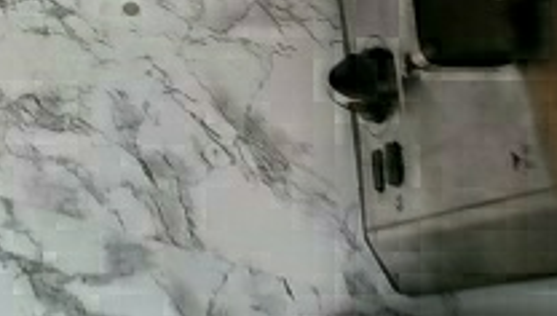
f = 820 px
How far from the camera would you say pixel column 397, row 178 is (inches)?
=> 11.5 inches
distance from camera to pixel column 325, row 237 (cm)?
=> 34.8 centimeters
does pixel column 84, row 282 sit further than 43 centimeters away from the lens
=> no
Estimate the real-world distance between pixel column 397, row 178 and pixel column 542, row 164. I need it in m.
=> 0.087 meters
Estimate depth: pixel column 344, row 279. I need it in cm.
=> 34.7 centimeters
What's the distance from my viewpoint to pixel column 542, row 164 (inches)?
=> 8.2 inches
